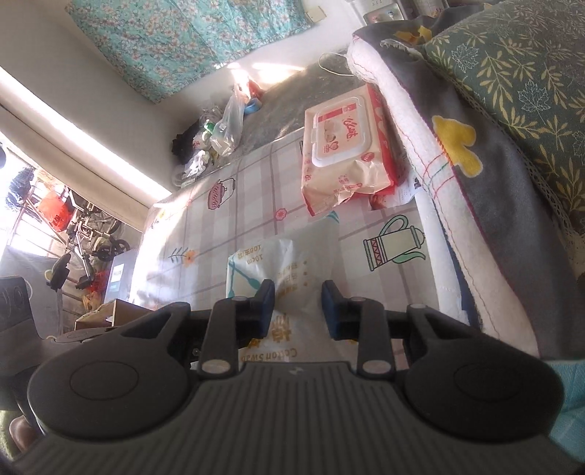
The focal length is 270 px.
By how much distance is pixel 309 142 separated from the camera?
0.36 m

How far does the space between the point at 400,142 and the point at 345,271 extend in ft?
0.53

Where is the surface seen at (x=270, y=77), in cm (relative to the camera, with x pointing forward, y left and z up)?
(162.9, 17.5, 94.9)

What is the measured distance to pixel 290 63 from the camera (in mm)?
1547

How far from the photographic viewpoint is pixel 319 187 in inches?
12.62

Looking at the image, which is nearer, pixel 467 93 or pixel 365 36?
pixel 467 93

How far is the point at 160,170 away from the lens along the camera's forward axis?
1.63 m

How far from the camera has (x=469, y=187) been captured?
0.18 metres

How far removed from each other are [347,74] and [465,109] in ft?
4.32

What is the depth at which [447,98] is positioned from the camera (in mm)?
213

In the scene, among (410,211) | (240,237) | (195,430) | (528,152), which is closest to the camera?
(195,430)

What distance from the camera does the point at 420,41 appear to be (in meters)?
0.28

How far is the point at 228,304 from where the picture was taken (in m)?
0.09

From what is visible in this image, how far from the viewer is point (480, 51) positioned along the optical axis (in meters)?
0.20

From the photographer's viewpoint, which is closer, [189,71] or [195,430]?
[195,430]

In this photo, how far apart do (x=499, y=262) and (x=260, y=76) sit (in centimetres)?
179.7

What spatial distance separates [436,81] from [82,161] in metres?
1.88

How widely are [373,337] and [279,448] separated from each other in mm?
42

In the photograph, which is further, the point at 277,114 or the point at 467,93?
the point at 277,114

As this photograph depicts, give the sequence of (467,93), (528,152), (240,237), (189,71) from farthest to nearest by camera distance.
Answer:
(189,71)
(240,237)
(467,93)
(528,152)

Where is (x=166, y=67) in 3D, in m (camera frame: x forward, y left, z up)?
(1.413, 0.831, 0.989)

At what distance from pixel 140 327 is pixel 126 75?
203.2cm

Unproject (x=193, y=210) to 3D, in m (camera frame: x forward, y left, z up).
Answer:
(0.554, 0.217, 0.025)
